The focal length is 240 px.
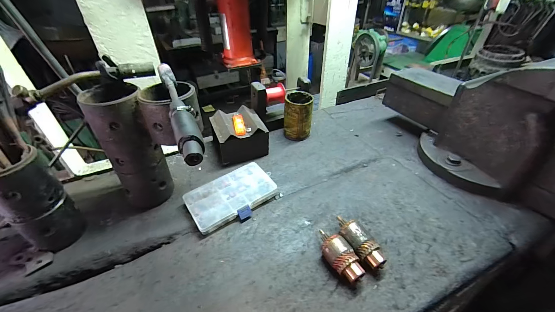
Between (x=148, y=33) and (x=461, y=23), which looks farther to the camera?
(x=461, y=23)

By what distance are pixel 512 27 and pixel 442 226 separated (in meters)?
0.820

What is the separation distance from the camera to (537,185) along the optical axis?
46.0 cm

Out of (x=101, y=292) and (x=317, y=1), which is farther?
(x=317, y=1)

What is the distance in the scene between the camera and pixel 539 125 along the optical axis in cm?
41.4

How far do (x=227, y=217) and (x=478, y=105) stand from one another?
0.546 m

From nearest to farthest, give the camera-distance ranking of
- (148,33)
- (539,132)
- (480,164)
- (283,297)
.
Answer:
(283,297) → (539,132) → (480,164) → (148,33)

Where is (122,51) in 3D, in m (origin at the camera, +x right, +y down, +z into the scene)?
(-0.383, -0.258, 0.604)

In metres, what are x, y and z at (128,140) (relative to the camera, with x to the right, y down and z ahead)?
(-0.249, -0.026, 0.407)

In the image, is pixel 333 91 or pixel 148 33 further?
pixel 333 91

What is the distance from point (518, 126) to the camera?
44.1 cm

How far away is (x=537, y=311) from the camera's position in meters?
0.925

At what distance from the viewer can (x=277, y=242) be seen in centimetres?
44.2

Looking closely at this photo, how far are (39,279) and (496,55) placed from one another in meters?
1.275

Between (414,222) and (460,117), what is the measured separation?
25.5cm

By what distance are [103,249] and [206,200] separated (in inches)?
7.69

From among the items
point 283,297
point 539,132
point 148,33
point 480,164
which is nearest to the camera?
point 283,297

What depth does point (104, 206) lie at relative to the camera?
495mm

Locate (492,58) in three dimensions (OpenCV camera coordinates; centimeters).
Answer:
(68.7, -31.1, 77.7)

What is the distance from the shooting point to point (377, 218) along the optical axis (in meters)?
0.481

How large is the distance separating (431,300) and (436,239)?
0.383 feet

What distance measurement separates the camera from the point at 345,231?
1.388 ft

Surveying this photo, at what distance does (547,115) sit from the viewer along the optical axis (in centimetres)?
40.0
